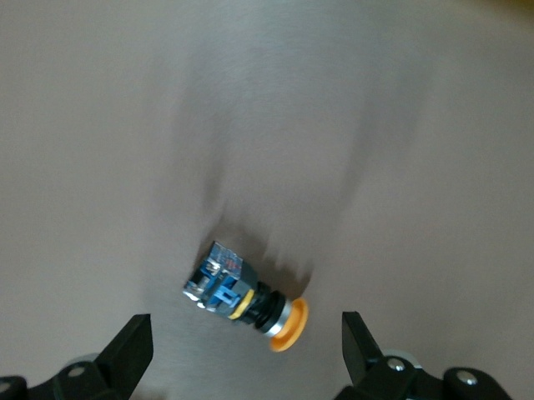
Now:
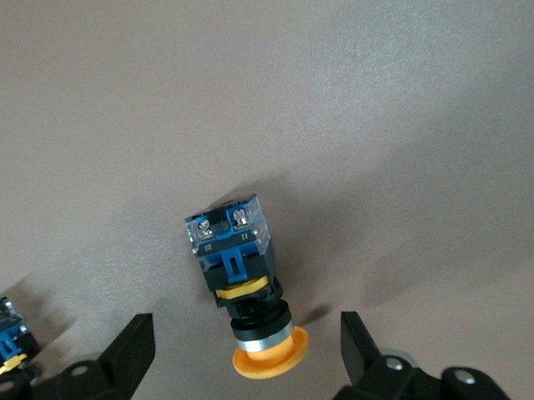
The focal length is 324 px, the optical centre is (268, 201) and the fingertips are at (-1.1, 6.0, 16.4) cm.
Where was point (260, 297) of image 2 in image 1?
[256, 302]
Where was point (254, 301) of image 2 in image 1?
[253, 307]
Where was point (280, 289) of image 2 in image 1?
[267, 287]
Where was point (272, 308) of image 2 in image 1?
[269, 301]
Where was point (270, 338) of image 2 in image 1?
[281, 319]
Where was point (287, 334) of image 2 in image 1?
[289, 310]
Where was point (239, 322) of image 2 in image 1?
[258, 321]
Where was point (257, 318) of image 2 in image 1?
[266, 312]
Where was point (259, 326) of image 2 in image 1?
[270, 316]
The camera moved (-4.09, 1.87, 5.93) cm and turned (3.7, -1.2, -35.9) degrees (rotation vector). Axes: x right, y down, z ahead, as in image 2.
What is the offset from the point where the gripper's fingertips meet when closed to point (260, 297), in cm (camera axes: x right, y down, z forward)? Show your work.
Same point in image 1: (256, 302)
Lens distortion: small
With the camera's turn undone = (256, 302) rotated by (-3.7, 1.2, 35.9) degrees = (198, 299)
Parallax in x = 198 - 260 = -62 px
Pixels from centre = 198 - 268 = -70 px
Depth = (focal length * move right - pixels from centre * move ahead) / parallax = (324 * (-4.09) - (-70) * 5.93) / (-62) = (-1325.16 - (-415.1)) / (-62) = -910.06 / (-62) = 14.7 cm
Right of the camera = (x - centre x) * depth / focal length = (260 - 268) * 14.7 / 324 = -0.4 cm
Down from the camera = (y - centre y) * depth / focal length = (297 - 201) * 14.7 / 324 = 4.4 cm
Offset = (right, down, depth) - fingertips = (-0.4, 4.4, 14.7) - (-1.1, 6.0, 16.4) = (0.7, -1.6, -1.7) cm
Is that point where the fingertips would close? maybe
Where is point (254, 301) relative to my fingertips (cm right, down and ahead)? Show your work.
Same point in image 1: (253, 307)
Lens distortion: small
With the camera's turn undone = (253, 307) rotated by (-3.7, 1.2, 35.9) degrees = (192, 301)
Parallax in x = 192 - 254 = -62 px
Pixels from centre = 192 - 268 = -76 px
Depth = (focal length * move right - pixels from centre * move ahead) / parallax = (324 * (-4.09) - (-76) * 5.93) / (-62) = (-1325.16 - (-450.68)) / (-62) = -874.48 / (-62) = 14.1 cm
Right of the camera = (x - centre x) * depth / focal length = (254 - 268) * 14.1 / 324 = -0.6 cm
Down from the camera = (y - centre y) * depth / focal length = (301 - 201) * 14.1 / 324 = 4.4 cm
Offset = (right, down, depth) - fingertips = (-0.6, 4.4, 14.1) - (-1.1, 6.0, 16.4) = (0.5, -1.6, -2.3) cm
Is that point where the fingertips would close? no
